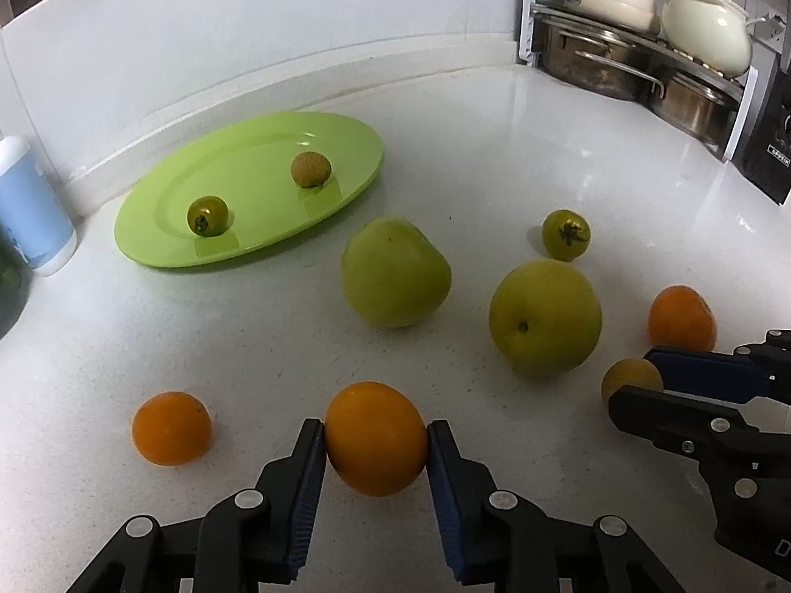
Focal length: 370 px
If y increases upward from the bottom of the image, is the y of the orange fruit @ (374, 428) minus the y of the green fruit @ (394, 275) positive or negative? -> negative
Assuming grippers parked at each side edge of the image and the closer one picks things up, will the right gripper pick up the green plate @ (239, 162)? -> no
